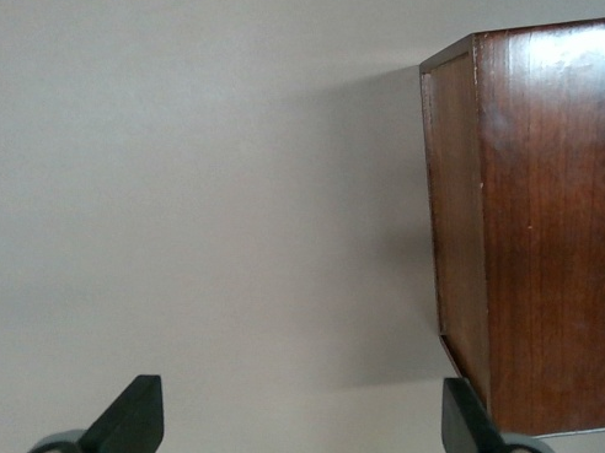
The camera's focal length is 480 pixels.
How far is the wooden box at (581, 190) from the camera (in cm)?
40.2
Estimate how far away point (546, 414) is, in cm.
41.3
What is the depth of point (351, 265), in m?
0.61
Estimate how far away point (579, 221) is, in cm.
37.7
